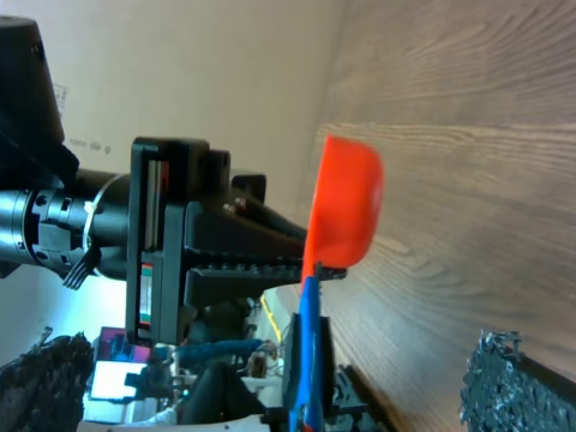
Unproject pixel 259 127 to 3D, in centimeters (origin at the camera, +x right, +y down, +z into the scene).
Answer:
(-6.4, -19.7, 87.2)

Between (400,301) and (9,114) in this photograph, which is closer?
(9,114)

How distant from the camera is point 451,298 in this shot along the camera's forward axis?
42.5 centimetres

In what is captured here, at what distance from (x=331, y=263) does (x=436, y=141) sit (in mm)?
381

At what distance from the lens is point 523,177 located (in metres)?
0.367

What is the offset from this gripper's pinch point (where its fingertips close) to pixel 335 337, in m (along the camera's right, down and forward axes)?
(0.079, 0.167, 0.550)

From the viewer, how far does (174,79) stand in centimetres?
77.9

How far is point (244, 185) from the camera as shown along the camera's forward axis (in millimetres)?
263

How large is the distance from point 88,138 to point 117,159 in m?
0.064

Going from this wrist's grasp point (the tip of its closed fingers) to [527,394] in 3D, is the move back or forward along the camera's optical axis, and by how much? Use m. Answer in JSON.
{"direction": "back", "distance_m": 0.021}

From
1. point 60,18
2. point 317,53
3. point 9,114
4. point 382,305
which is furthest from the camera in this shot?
point 317,53

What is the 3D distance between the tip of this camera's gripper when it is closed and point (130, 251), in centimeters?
10.7

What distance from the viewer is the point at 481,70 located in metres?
0.443

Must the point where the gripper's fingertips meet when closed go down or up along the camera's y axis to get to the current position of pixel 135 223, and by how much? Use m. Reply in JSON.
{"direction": "up", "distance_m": 0.031}

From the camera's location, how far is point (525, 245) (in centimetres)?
35.3

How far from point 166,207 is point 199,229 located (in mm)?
21

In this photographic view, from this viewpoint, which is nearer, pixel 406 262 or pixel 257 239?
pixel 257 239

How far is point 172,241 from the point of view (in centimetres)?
17.1

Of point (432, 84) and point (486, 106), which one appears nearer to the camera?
point (486, 106)

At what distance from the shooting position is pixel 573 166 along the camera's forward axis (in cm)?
32.4

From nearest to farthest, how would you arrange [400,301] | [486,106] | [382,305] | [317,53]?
[486,106]
[400,301]
[382,305]
[317,53]

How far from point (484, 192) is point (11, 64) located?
40.7 centimetres

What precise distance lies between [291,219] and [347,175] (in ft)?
2.551

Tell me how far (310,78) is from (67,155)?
0.757 m

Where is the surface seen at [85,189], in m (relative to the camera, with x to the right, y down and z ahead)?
(-0.099, -0.013, 0.188)

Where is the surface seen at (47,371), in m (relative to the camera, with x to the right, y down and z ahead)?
(-0.048, 0.031, 0.077)

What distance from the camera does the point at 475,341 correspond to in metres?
0.385
